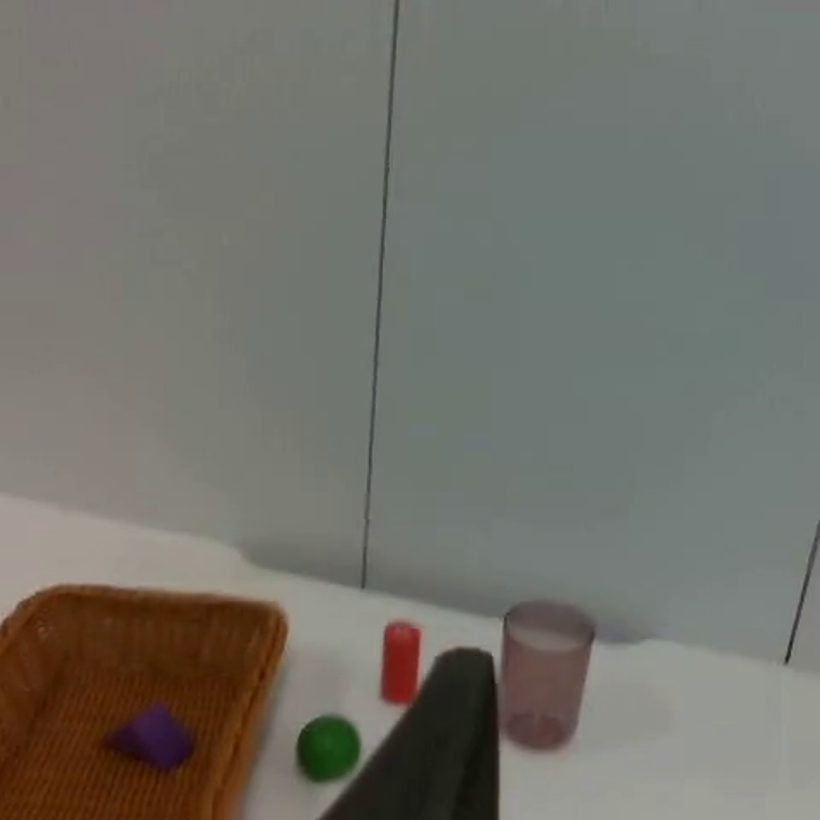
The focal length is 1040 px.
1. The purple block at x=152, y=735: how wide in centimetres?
4.8
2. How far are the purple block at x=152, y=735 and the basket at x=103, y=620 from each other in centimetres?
12.9
